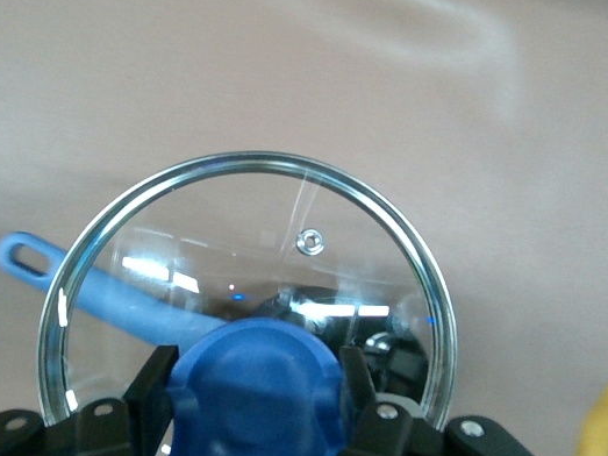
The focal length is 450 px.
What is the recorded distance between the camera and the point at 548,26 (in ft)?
1.50

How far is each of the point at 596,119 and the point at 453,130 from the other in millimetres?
161

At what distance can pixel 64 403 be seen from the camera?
0.19 metres

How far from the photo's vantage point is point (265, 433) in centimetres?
14.1

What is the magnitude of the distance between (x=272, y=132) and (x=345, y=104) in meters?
0.07

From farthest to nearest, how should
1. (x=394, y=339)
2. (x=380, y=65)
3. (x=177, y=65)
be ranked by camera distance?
1. (x=380, y=65)
2. (x=177, y=65)
3. (x=394, y=339)

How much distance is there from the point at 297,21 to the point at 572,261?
0.37m

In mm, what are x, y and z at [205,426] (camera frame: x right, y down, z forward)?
(-31, 61, 139)

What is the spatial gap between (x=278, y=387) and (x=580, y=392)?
0.46 metres

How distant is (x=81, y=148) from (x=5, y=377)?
0.21m

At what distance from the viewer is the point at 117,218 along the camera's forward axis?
0.622 feet

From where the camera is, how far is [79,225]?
0.38 m

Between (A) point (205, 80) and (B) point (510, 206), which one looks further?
(B) point (510, 206)

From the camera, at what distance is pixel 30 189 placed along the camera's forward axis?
14.62 inches

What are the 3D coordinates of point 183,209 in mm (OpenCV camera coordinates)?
(-97, -14, 357)

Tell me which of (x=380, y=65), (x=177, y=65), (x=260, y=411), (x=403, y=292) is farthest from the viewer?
(x=380, y=65)

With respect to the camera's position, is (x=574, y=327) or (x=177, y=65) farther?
(x=574, y=327)

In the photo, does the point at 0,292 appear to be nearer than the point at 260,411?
No

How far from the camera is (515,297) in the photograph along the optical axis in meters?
0.46

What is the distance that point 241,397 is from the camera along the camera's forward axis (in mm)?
143

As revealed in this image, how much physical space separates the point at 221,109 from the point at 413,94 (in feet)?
0.60

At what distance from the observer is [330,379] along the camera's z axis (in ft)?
0.48

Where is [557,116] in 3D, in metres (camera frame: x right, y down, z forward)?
(0.258, -0.113, 0.464)
